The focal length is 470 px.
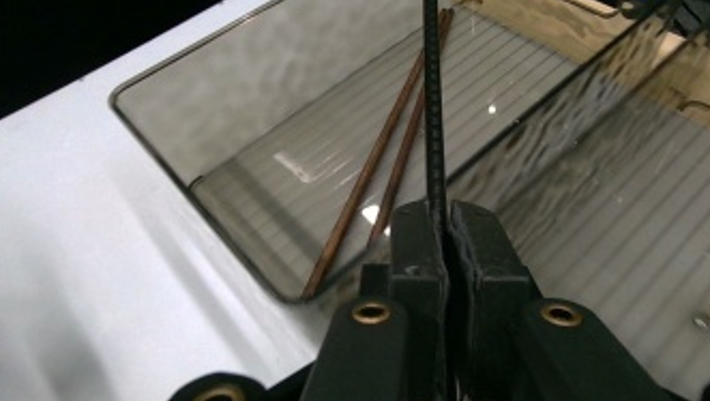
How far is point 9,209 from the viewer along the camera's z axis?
0.30 m

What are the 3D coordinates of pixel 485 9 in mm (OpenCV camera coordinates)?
(98, -143, 342)

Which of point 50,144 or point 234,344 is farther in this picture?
point 50,144

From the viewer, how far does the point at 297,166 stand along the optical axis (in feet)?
0.94

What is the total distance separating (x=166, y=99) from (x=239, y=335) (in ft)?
0.41

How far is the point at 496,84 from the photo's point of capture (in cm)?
29.7

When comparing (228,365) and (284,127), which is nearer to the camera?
(228,365)

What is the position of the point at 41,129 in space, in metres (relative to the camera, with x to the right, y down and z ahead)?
(-0.218, -0.050, 0.342)

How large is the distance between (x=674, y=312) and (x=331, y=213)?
17.5 cm

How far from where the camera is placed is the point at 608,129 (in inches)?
7.47

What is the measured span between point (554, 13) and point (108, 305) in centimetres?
32.4

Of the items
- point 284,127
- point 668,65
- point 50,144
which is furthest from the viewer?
point 50,144

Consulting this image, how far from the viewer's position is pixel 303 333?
224 mm

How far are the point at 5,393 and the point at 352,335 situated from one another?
0.25 metres

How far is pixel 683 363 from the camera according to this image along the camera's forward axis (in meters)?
0.19

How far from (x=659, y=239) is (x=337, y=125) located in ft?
0.63

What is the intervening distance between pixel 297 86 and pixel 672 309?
0.785 ft

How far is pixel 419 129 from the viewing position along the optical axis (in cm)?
28.6

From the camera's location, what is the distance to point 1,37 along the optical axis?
39.1cm

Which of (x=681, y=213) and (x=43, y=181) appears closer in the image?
(x=681, y=213)

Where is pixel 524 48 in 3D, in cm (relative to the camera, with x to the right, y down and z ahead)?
(11.7, -10.5, 31.3)

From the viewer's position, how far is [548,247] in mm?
227

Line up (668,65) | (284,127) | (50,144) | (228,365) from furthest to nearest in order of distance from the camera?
(50,144) → (284,127) → (228,365) → (668,65)
